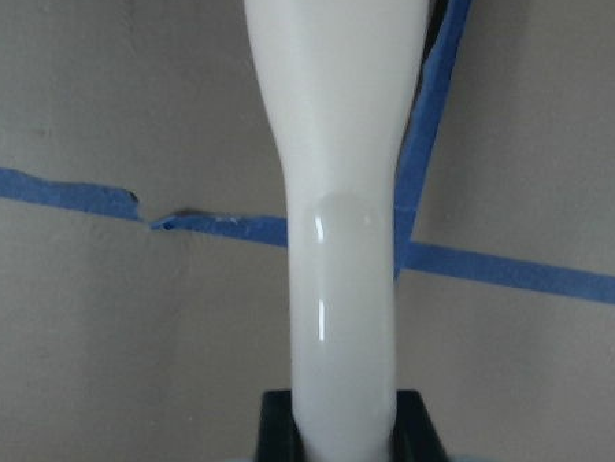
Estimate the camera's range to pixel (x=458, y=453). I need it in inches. That's 9.4 in.
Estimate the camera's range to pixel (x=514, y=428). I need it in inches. That's 9.3 in.
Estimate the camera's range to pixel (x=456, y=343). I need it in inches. That's 8.7 in.
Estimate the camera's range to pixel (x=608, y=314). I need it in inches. That's 8.6 in.
